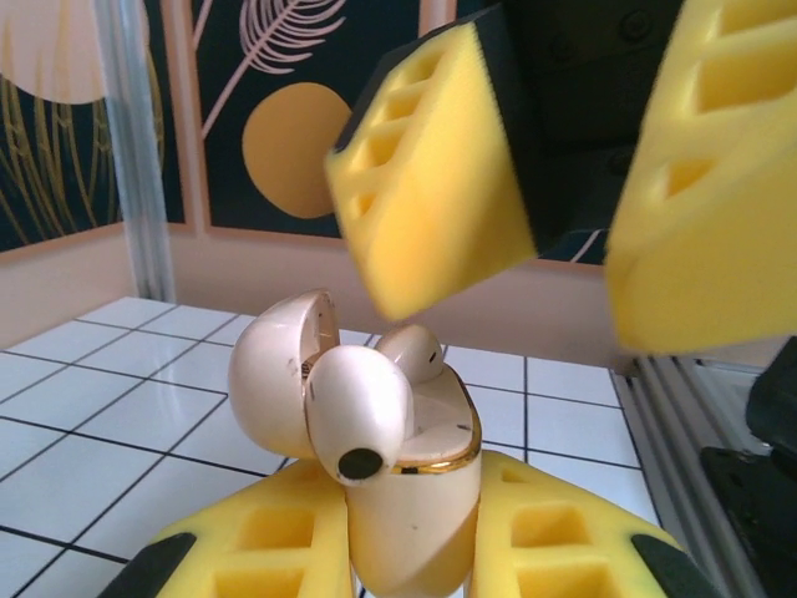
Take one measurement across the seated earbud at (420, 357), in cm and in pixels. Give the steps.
True size ≈ 1.3 cm
Endpoints: (393, 330), (438, 375)
Size in pixels = sqrt((438 - 393)^2 + (375 - 330)^2) = 64 px
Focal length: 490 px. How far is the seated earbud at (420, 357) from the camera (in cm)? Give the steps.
Distance = focal length * true size / size in pixels = 490 * 1.3 / 64 = 10.0 cm
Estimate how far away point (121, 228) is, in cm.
73.3
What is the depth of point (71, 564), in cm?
31.5
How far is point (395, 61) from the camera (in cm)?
11.3
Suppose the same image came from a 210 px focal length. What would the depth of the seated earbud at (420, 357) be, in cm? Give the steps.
Distance = focal length * true size / size in pixels = 210 * 1.3 / 64 = 4.3 cm
